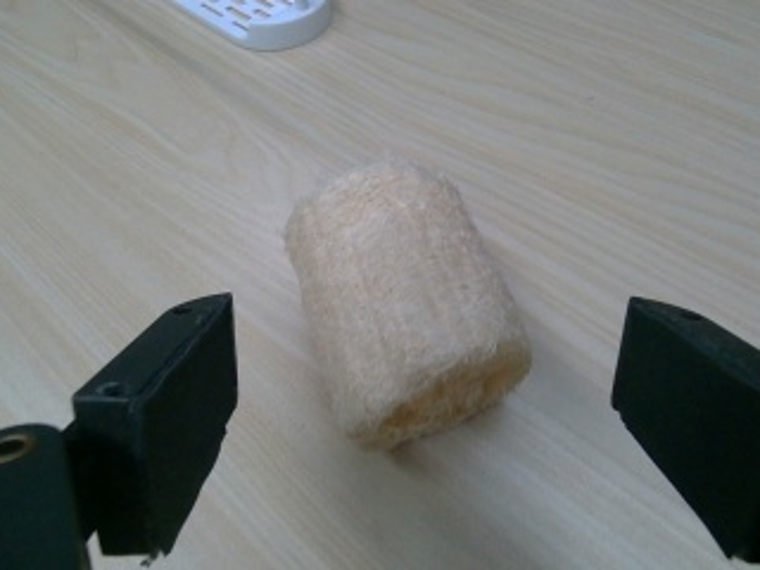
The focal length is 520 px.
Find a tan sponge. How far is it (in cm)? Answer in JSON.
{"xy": [421, 345], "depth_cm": 12.8}
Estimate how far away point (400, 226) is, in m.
0.15
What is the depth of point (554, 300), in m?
0.20
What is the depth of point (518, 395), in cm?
18.3
